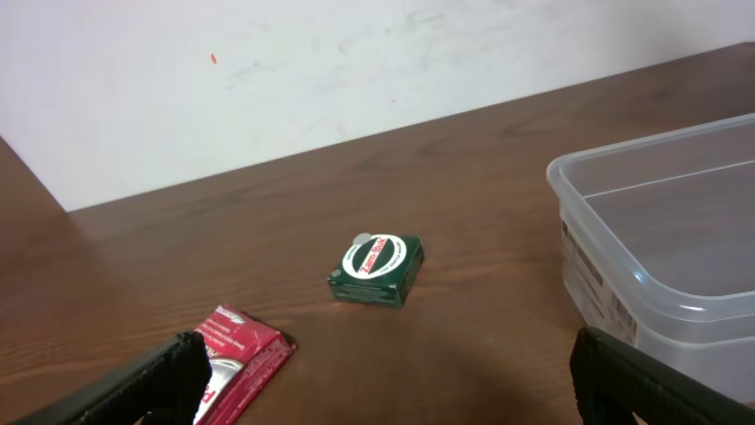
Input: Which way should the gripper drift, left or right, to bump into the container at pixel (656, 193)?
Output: right
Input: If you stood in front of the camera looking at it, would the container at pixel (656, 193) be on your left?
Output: yes
